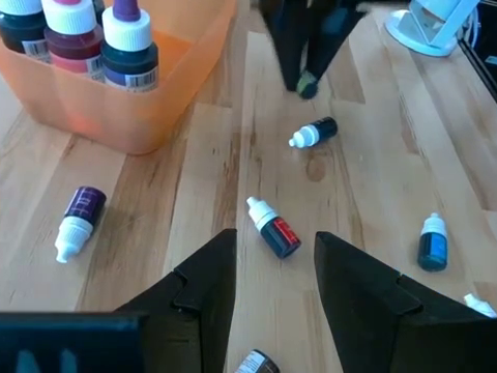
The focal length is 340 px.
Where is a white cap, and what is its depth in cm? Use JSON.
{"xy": [70, 19], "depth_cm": 19.4}
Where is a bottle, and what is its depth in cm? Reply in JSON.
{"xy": [128, 46], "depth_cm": 19.7}
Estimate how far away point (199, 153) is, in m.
0.273
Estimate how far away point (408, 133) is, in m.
0.344
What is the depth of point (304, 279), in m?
0.226
